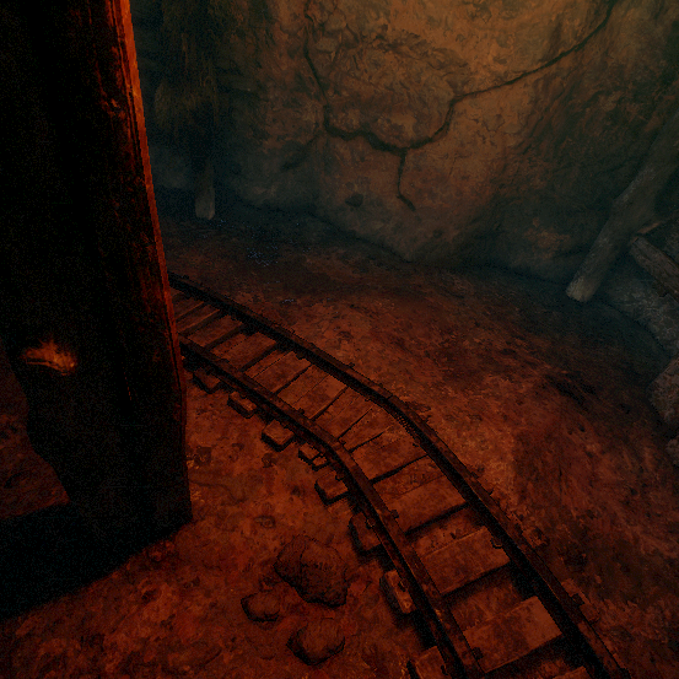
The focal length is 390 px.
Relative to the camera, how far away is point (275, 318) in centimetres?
423

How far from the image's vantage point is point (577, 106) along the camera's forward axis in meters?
5.03

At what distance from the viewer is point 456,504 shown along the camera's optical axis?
266 centimetres

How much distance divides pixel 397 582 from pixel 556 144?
18.0 ft

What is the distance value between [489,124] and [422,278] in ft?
6.37

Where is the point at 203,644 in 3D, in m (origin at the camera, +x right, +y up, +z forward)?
(-0.68, -1.51, 1.84)

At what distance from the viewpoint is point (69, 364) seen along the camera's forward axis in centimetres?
127

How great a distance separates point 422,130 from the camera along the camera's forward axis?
5.26 metres

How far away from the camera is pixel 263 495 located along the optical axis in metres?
2.54

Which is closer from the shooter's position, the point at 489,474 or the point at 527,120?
the point at 489,474

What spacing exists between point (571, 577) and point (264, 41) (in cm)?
619

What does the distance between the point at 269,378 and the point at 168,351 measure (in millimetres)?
1832

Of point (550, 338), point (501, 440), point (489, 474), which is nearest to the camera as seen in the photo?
point (489, 474)

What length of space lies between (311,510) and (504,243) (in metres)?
5.02

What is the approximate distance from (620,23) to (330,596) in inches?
243

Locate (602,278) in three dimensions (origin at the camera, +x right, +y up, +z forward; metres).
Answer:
(3.58, 0.82, 5.64)

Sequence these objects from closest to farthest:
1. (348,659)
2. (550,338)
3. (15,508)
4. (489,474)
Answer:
(348,659), (15,508), (489,474), (550,338)

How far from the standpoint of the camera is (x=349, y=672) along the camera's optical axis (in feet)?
6.21

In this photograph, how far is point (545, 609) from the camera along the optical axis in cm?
222

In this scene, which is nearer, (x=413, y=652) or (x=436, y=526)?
(x=413, y=652)

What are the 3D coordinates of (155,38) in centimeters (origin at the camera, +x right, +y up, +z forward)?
(-228, 368, 492)

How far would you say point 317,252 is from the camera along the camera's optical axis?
5.63 metres

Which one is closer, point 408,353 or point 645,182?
point 408,353
